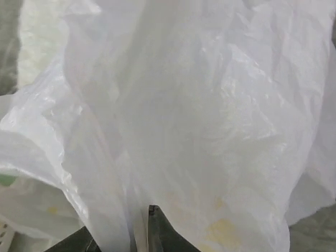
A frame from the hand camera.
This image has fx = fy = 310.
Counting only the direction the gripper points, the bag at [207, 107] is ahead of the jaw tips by 8.3 centimetres.
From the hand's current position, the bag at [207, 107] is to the right.
